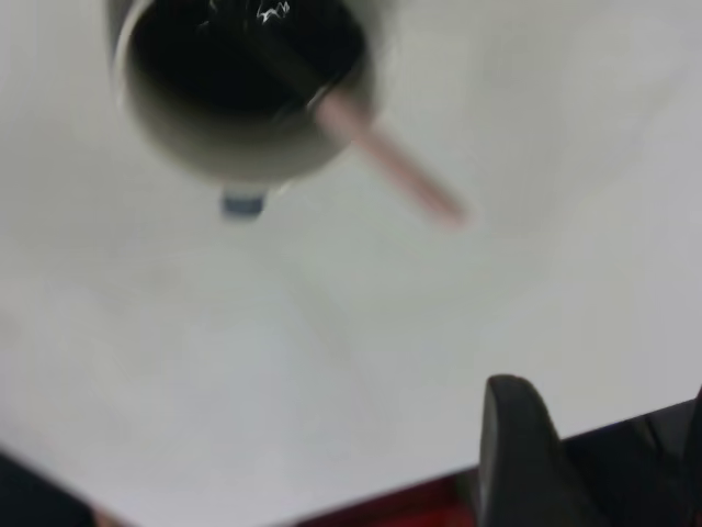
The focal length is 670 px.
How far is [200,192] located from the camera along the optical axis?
35.3 cm

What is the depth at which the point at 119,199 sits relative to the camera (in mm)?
347

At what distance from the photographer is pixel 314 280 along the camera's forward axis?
0.42 m

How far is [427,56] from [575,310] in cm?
26.1

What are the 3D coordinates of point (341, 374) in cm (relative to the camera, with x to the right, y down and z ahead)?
(-1.3, 7.8, 50.9)

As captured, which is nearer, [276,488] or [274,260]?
[274,260]

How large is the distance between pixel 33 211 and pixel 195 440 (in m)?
0.26

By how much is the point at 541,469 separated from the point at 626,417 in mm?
624

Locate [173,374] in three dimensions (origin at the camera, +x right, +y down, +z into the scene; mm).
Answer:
(-128, 72, 470)

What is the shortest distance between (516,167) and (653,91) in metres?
0.08

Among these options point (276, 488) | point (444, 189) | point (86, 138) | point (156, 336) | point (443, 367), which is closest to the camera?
point (86, 138)

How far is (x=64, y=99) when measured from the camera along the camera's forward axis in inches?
11.74

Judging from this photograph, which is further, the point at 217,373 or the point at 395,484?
the point at 395,484

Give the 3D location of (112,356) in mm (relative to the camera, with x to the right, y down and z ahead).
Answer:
(-160, 55, 441)

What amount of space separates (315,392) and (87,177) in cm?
25.5

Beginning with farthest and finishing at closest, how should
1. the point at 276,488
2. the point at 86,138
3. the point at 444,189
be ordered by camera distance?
the point at 276,488 → the point at 444,189 → the point at 86,138

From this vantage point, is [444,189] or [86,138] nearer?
[86,138]

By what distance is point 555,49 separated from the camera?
32.5 centimetres

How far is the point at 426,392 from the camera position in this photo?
0.55 metres

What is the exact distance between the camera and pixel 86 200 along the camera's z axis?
34.3cm

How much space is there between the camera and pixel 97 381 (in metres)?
0.46

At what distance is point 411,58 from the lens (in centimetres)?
31.4

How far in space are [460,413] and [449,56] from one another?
35.6cm
